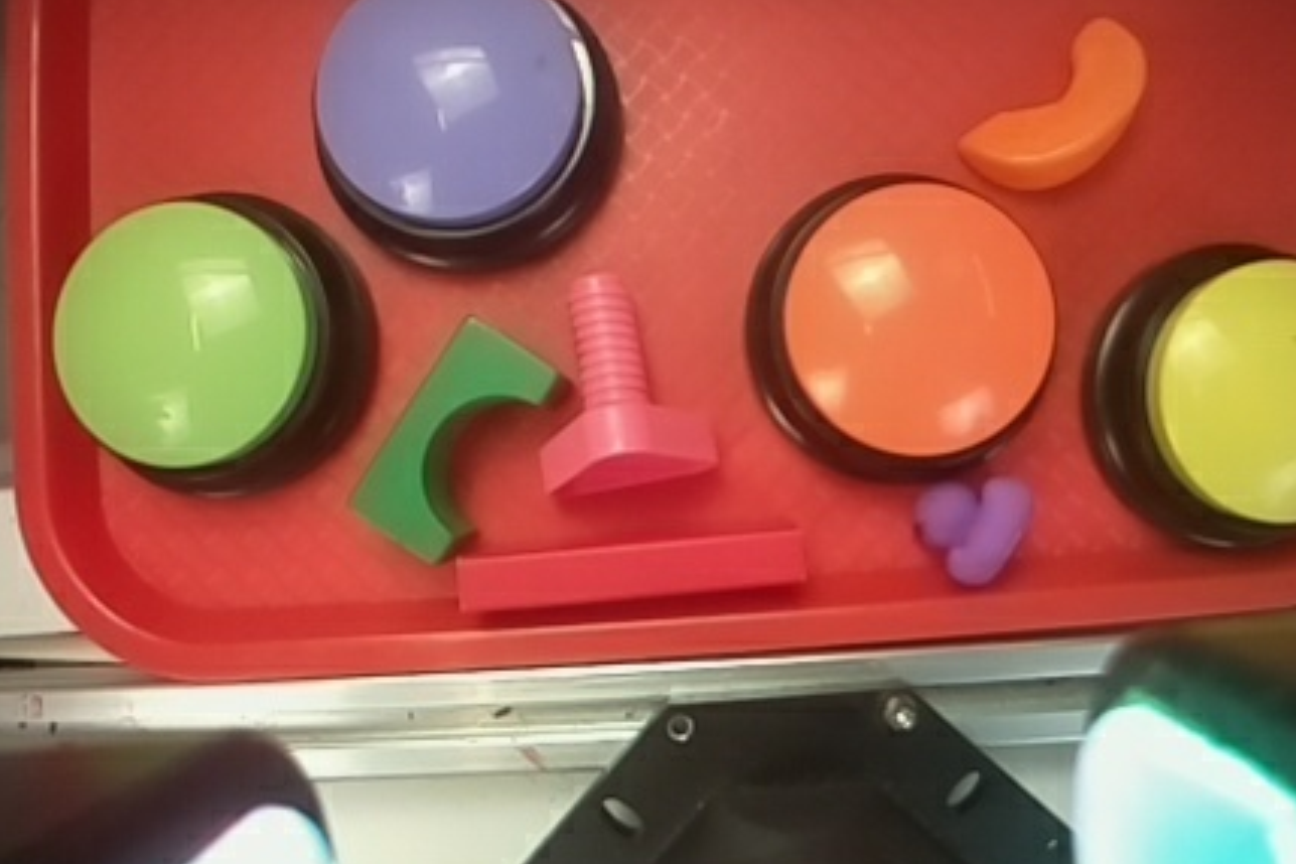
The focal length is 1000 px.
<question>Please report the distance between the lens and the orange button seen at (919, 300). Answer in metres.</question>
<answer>0.259 m</answer>
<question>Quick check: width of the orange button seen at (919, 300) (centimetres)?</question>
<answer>7.3 cm</answer>
